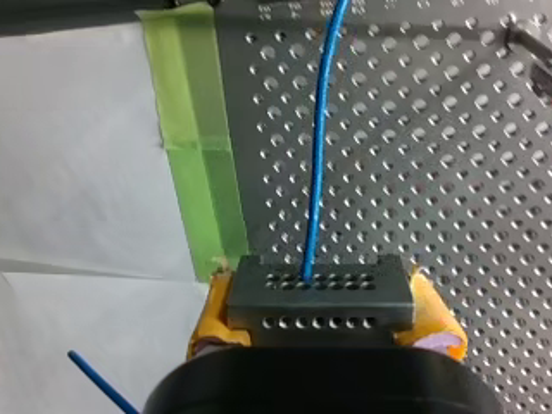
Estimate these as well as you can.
### How much more distant from the viewpoint is point (111,275) than point (361,166), in cm? No need to be exact.
9 cm

### Of point (523,95) and point (145,344), is the latter farther from the camera? True or false?
true

### If I'm looking through this camera, how far away is point (250,125), in cm? No need to be exact.
37 cm

### Find the real distance, not the image one, between point (361,166) and point (145,344). Use cm. No need to be exact.
27 cm

